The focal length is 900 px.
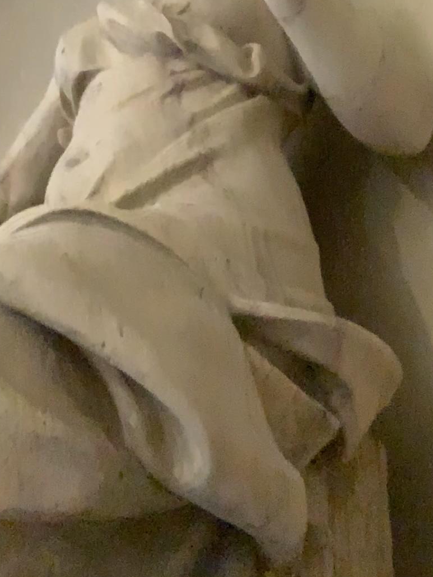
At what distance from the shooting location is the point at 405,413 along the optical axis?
2.03m

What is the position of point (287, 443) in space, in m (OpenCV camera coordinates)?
(0.11, 0.24, 1.42)

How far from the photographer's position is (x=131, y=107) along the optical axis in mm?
1940

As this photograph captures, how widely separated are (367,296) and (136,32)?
847 millimetres

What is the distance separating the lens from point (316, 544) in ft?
5.09

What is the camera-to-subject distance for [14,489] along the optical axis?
1.12 meters

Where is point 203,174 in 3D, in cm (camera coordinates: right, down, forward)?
(-3, -22, 177)

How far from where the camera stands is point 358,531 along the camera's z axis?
5.34 feet

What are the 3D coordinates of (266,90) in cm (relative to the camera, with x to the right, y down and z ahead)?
(12, -46, 207)

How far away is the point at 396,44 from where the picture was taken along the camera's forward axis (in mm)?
1961

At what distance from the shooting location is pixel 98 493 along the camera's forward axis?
3.83 ft

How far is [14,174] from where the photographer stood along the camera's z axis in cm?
242

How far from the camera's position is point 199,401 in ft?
3.90

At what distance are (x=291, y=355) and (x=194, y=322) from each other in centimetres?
20
